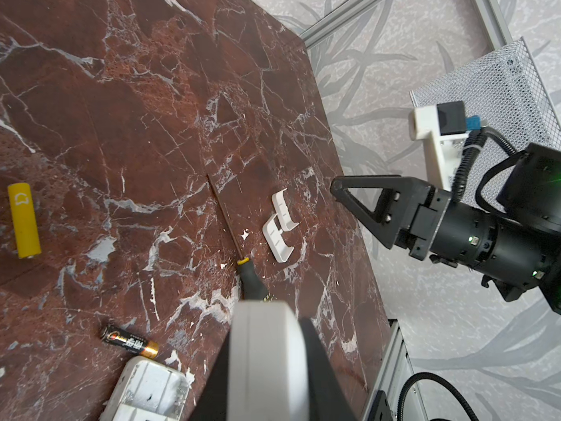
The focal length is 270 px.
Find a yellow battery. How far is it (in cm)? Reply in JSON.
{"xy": [24, 220], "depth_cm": 16.5}
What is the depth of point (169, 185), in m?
0.263
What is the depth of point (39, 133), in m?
0.190
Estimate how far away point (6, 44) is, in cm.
18.9
